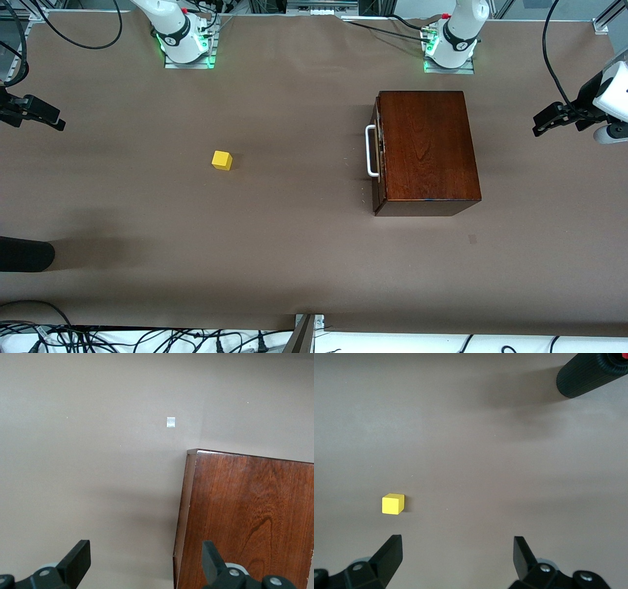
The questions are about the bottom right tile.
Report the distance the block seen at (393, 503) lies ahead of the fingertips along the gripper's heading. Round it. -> The block seen at (393, 503) is 38 cm ahead.
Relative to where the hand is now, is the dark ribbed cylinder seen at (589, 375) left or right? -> Right, that's it.
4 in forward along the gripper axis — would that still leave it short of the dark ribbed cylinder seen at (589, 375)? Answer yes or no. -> Yes
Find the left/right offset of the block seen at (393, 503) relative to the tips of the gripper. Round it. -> Estimate: 22 cm to the left.
